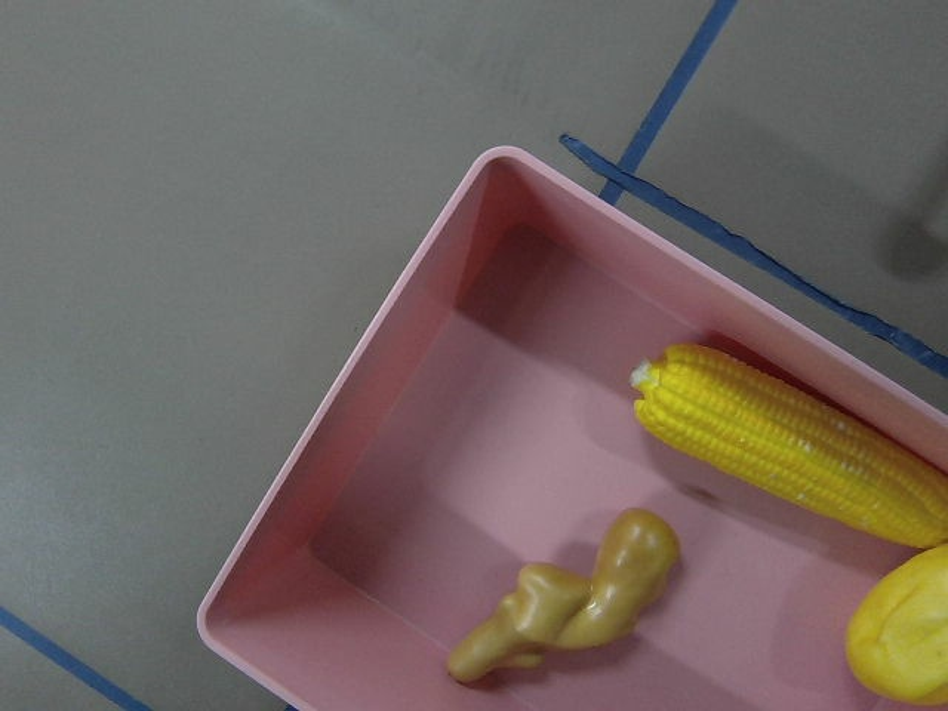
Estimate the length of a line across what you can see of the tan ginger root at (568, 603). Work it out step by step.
True span ≈ 13.3 cm
Edges: (448, 669), (678, 543)
Span in pixels = √((678 - 448)² + (669 - 543)²) = 262 px
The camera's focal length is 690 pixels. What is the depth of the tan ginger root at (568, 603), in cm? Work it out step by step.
Depth = focal length · true span / span in pixels = 690 · 13.3 / 262 = 35.0 cm
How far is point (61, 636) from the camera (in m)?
0.40
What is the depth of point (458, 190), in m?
0.28
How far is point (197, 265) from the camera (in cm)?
38.6
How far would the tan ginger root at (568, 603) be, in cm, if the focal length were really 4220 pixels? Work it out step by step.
Depth = focal length · true span / span in pixels = 4220 · 13.3 / 262 = 214.2 cm
